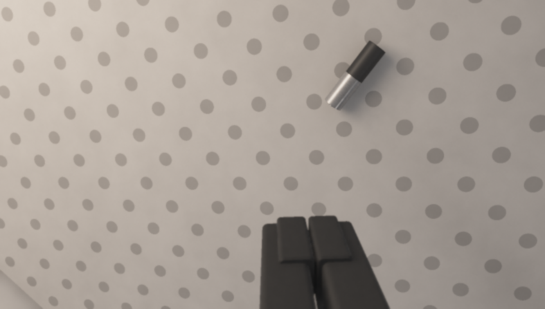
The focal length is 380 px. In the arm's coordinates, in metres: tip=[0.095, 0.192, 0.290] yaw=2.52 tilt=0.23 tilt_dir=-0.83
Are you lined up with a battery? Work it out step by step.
Battery: pixel (355, 75)
Spot straight below the gripper: (342, 115)
Gap right in the image ≈ 0.011 m
Gap up in the image ≈ 0.038 m
Image right, in the arm's axes = (cos(yaw), sin(yaw)) = (cos(2.52), sin(2.52)) = (-0.813, 0.582)
Image up, in the arm's axes = (-sin(yaw), cos(yaw)) = (-0.582, -0.813)
Move = gap right * image right + gap up * image up = 0.011 * (-0.813, 0.582) + 0.038 * (-0.582, -0.813) = (-0.031, -0.024) m
Goal = tip + move = (0.095, 0.192) + (-0.031, -0.024) = (0.064, 0.168) m
Length of the move = sqrt((-0.031)^2 + (-0.024)^2) = 0.039 m
Lined up (within 0.02 m)? 0.039 >= 0.02, so no
